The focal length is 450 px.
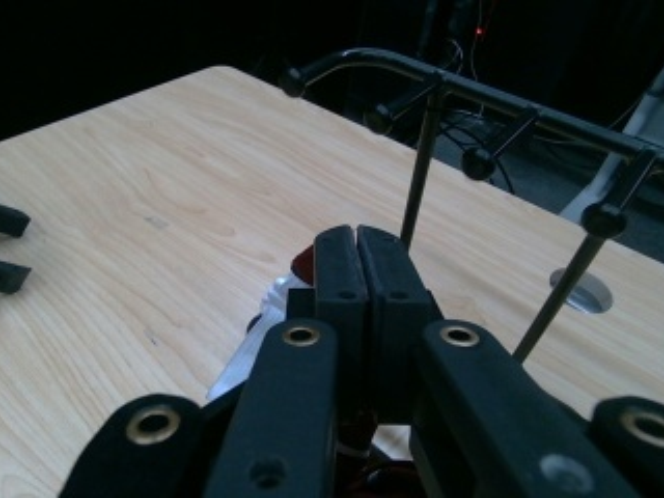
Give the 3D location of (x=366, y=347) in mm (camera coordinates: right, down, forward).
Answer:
(6, 18, 84)

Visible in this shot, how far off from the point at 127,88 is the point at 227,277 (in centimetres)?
107.8

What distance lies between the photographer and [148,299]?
13.32 inches

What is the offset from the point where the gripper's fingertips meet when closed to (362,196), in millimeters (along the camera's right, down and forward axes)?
(25, -59, 336)

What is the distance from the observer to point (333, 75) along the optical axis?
1.470m

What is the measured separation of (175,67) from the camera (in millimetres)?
1315

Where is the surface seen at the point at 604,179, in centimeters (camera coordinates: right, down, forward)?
(87.4, -22.3, 146.7)

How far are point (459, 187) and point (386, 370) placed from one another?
415 millimetres

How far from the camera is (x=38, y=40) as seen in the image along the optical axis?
0.958 m

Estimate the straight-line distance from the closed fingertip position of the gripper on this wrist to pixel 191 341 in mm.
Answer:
235

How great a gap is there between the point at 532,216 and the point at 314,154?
0.762ft

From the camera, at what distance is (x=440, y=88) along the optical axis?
0.206m

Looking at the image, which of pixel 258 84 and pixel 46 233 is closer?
pixel 46 233

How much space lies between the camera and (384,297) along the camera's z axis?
0.080 meters

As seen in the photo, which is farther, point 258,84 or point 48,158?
point 258,84

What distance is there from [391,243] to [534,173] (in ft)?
5.629

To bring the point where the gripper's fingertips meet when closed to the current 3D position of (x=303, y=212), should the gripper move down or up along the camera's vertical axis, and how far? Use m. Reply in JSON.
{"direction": "up", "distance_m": 0.041}

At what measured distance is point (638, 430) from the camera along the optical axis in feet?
0.182

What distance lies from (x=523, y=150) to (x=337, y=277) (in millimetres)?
1856

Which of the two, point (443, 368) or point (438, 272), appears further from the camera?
point (438, 272)

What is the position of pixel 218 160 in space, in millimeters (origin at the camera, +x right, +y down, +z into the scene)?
(-121, -94, 477)

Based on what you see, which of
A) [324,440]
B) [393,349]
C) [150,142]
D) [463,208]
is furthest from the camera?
[150,142]

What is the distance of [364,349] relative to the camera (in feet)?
0.273

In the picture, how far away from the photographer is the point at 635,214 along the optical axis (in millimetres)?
1506

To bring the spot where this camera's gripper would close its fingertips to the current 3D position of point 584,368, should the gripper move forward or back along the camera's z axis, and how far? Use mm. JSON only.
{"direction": "forward", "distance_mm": 210}

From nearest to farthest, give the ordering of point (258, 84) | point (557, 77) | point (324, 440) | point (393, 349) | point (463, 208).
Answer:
point (324, 440)
point (393, 349)
point (463, 208)
point (258, 84)
point (557, 77)

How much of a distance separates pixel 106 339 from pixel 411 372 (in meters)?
0.292
